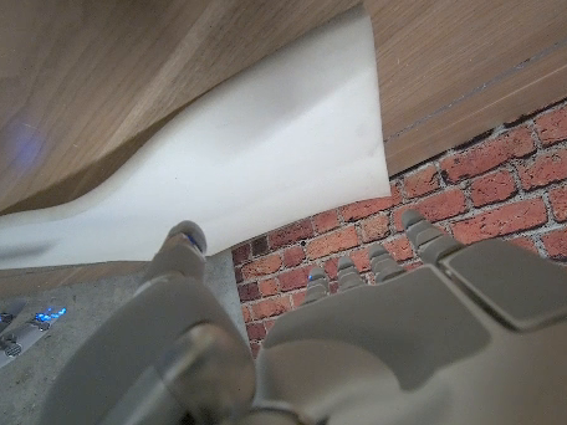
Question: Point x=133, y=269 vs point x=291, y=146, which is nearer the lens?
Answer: Point x=291, y=146.

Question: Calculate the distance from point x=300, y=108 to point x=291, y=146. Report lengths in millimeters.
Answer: 74 mm.

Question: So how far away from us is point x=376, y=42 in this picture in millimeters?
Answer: 234 mm.

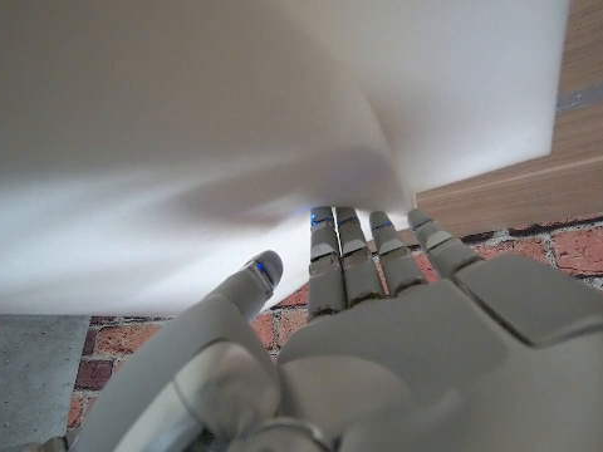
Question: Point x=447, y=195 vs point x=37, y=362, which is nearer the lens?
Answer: Point x=447, y=195.

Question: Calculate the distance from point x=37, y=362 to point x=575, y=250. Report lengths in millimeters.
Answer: 1117 mm.

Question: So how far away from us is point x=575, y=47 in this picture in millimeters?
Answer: 134 mm.

